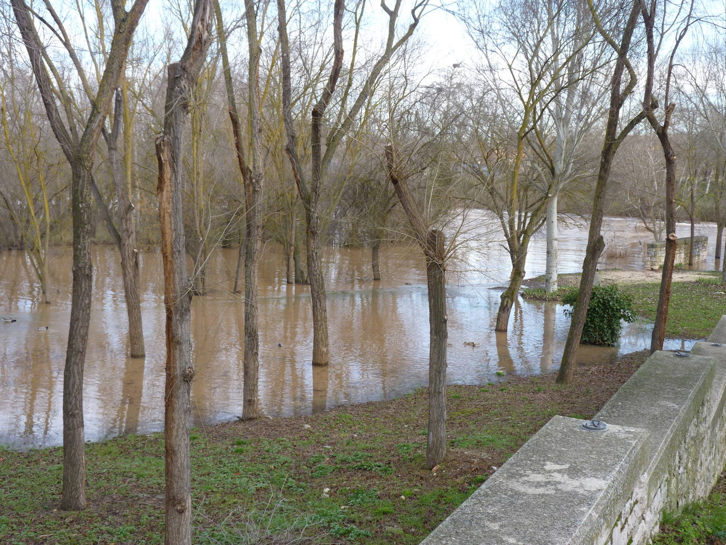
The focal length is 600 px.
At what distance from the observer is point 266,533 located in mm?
3578

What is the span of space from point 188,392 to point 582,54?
1088 centimetres

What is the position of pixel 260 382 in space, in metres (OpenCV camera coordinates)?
(-1.79, 1.92, 10.37)

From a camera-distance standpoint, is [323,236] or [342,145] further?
[323,236]

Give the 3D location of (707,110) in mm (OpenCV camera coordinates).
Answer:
(11256, -5287, 19469)

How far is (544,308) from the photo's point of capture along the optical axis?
1711 centimetres

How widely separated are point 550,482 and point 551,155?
19.5 meters

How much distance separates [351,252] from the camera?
108 feet

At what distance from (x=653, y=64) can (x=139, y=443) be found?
27.8 feet

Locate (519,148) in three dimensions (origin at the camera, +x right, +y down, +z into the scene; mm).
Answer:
(3408, -2690, 12953)

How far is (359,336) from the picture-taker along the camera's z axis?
14.1 m

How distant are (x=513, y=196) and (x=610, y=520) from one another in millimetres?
10657

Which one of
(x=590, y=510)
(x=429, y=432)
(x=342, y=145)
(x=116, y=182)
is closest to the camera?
(x=590, y=510)

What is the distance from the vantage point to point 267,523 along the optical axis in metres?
4.29

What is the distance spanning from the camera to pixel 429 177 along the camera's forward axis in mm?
6801

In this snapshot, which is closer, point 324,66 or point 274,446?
point 274,446

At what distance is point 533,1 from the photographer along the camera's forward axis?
11.7 meters

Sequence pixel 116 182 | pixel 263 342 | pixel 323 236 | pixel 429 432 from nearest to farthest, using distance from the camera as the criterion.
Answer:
pixel 429 432 → pixel 116 182 → pixel 263 342 → pixel 323 236

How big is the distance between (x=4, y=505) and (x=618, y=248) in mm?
36152

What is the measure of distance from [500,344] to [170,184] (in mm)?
10422

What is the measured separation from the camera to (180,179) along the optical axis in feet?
12.7

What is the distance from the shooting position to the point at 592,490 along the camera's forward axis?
2.93 metres
